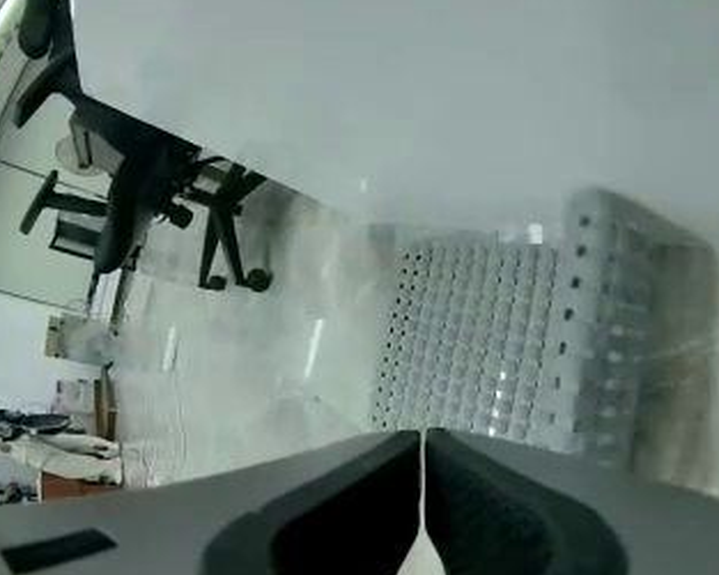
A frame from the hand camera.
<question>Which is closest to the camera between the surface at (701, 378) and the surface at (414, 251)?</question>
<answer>surface at (701, 378)</answer>
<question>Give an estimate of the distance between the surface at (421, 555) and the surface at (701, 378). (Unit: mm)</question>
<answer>490</answer>
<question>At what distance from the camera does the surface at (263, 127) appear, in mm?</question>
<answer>363</answer>
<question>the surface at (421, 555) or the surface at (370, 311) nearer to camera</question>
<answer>surface at (421, 555)</answer>
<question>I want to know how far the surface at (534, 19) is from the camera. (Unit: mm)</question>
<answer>120</answer>
